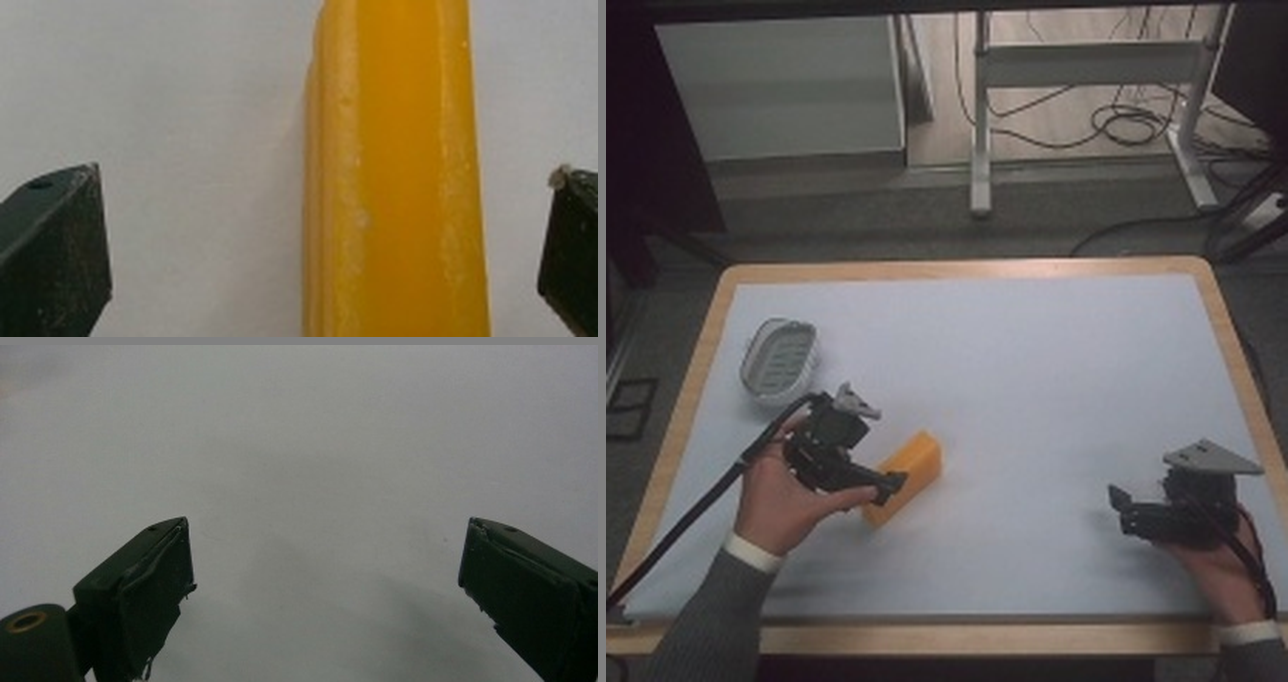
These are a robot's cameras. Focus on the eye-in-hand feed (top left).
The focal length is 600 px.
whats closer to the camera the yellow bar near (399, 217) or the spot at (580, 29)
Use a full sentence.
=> Looking at the yellow bar near (399, 217) and the spot at (580, 29), what sits nearer the lens is the yellow bar near (399, 217).
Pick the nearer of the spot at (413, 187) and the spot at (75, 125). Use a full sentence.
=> Looking at the spot at (413, 187) and the spot at (75, 125), what sits nearer the lens is the spot at (413, 187).
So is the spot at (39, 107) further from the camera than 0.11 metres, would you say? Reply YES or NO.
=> YES
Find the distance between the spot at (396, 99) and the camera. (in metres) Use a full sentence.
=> From the lens, the spot at (396, 99) is about 0.118 metres away.
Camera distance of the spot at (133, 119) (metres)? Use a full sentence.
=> The camera's distance to the spot at (133, 119) comes out to 0.187 metres.
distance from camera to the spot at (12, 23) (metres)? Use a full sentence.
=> The camera is separated from the spot at (12, 23) by 0.195 metres.
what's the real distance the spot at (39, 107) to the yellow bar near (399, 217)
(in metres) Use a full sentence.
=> The segment joining the spot at (39, 107) and the yellow bar near (399, 217) has a length of 0.128 metres.
